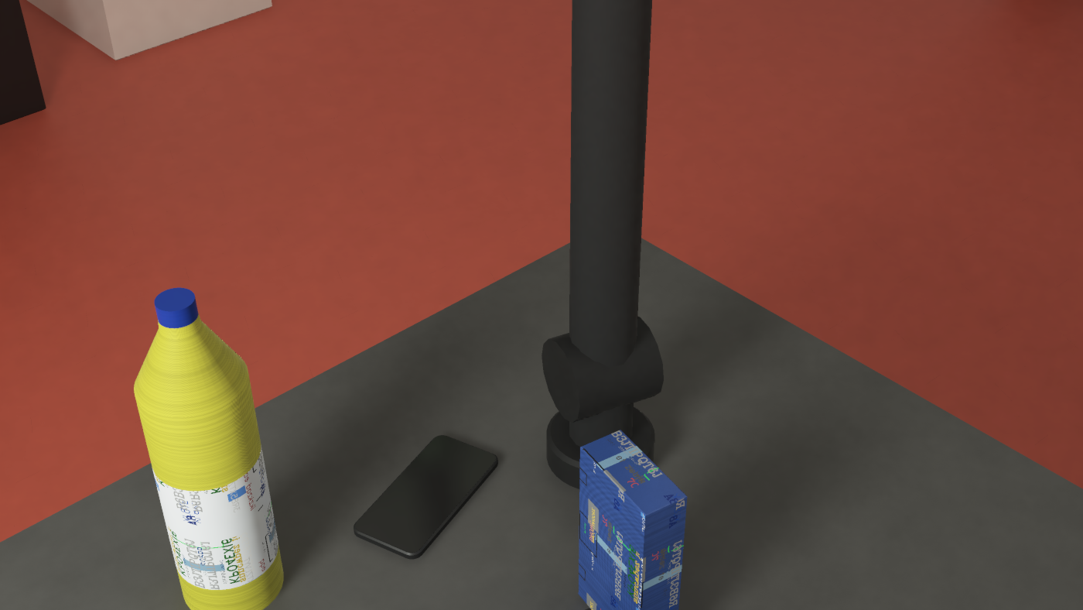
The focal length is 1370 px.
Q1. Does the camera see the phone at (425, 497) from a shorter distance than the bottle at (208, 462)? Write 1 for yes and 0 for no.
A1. 0

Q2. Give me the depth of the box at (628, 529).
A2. 1.07 m, roughly.

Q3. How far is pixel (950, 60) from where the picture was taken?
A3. That's 3.34 m.

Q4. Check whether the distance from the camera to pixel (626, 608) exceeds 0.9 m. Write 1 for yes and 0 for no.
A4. 1

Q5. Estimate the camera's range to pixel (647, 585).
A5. Close to 1.08 m.

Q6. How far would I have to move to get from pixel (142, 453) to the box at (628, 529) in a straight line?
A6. That's roughly 1.38 m.

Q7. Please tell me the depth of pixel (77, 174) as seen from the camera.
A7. Its depth is about 2.95 m.

